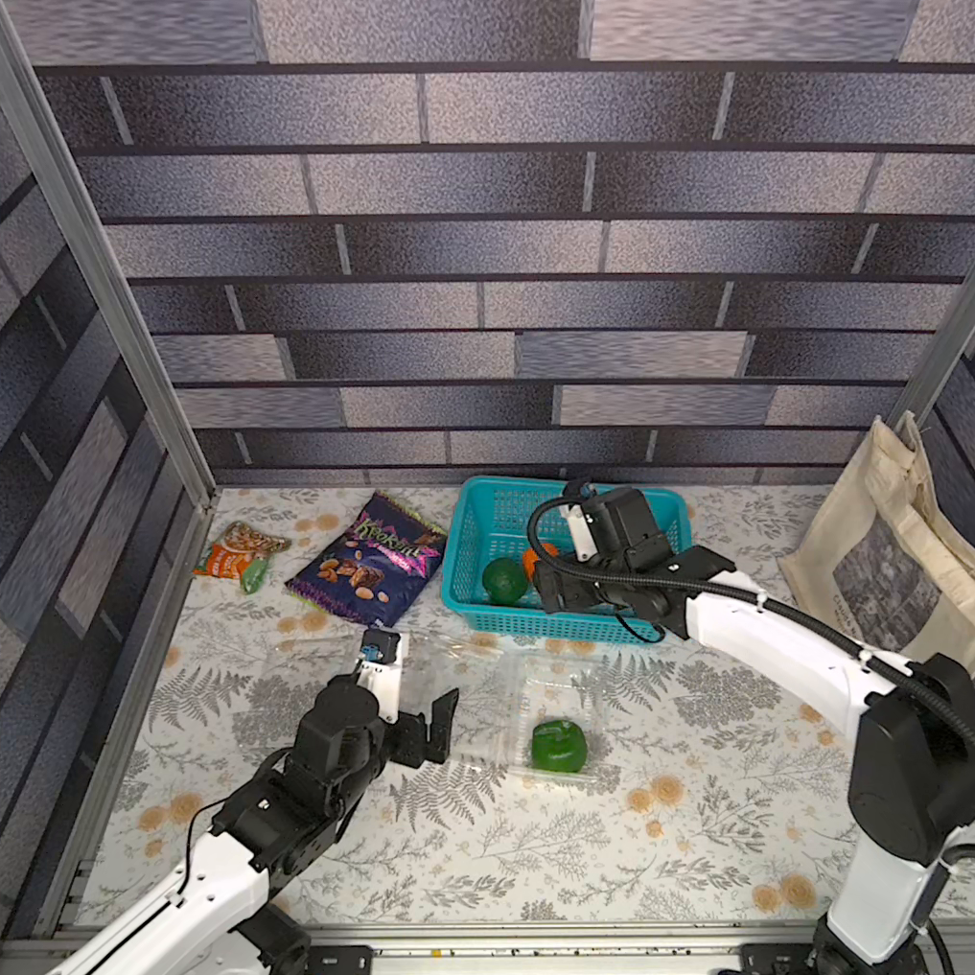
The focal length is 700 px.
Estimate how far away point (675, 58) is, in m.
0.79
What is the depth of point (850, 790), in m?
0.52
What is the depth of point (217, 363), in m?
1.08
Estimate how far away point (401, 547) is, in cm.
107.8
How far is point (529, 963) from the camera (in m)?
0.79
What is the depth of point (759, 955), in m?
0.77
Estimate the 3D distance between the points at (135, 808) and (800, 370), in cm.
114.1
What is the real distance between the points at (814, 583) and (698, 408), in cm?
33.7
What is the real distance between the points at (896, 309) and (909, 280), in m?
0.04
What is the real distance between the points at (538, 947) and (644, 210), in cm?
92.1
